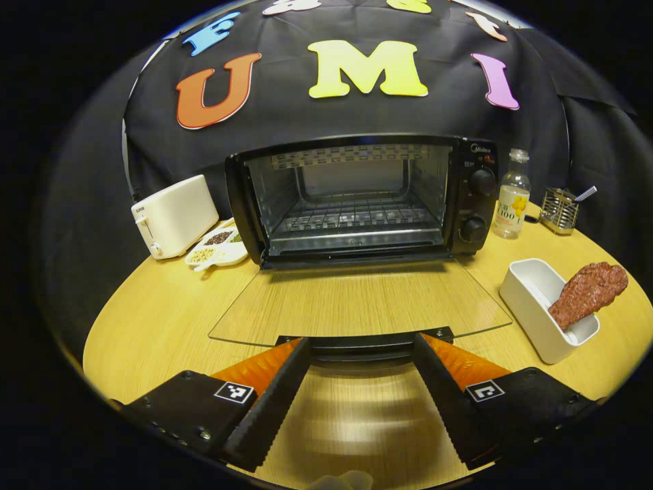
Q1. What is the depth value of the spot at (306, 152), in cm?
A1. Looks like 21.4 centimetres.

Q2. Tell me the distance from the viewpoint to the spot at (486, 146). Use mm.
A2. Roughly 168 millimetres from the viewpoint.

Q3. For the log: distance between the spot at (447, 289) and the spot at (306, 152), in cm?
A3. Roughly 24.0 centimetres in a straight line.

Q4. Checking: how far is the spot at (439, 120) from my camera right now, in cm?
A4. The spot at (439, 120) sits about 44.0 centimetres away.

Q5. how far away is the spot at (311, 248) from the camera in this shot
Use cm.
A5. Depth: 29.3 centimetres.

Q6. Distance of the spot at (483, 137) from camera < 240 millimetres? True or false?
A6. false

